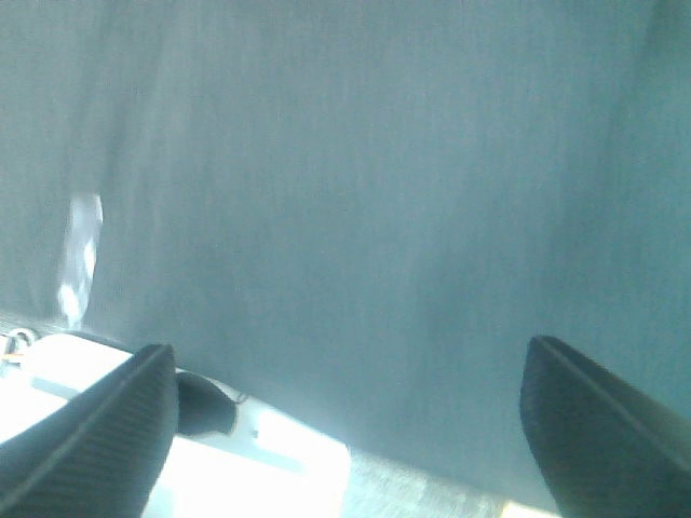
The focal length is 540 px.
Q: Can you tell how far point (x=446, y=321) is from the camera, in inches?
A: 13.9 in.
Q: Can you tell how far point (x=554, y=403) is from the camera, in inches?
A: 4.1 in.
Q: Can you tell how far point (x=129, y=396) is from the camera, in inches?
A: 3.7 in.
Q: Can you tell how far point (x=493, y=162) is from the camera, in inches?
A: 13.6 in.
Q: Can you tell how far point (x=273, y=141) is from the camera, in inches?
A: 14.4 in.
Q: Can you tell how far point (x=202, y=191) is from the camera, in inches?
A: 14.7 in.
